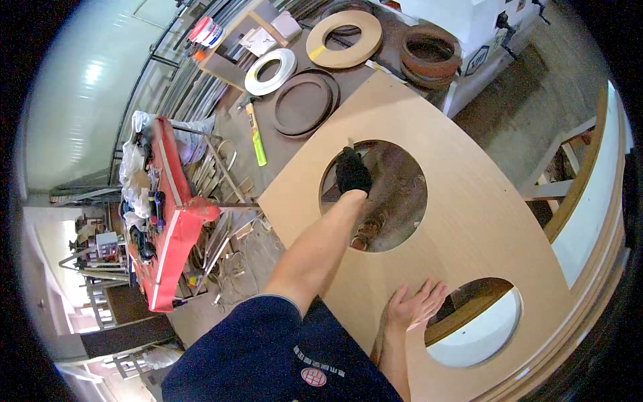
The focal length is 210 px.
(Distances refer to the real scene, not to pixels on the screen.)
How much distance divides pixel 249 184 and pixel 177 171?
677 mm

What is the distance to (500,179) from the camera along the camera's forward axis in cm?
38.4

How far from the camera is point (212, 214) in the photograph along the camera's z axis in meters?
1.080

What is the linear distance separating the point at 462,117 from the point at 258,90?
1.037 metres

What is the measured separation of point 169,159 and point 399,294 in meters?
1.368

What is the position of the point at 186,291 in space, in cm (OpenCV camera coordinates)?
(-147.2, 97.5, 170.1)

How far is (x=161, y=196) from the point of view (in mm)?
884

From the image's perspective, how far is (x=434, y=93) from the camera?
1.936ft

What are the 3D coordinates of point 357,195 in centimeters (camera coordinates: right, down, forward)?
(7.1, -1.1, 43.8)

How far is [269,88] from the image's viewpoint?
0.675 m

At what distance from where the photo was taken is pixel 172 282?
1.233 meters

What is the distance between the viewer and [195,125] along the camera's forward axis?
1809 mm

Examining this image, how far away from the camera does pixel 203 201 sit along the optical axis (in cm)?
98.1

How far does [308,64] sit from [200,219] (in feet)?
3.212

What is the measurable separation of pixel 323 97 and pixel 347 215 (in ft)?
1.358

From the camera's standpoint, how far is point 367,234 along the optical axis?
1285 millimetres

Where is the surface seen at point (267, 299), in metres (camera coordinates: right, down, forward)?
(-0.079, 0.139, 0.259)
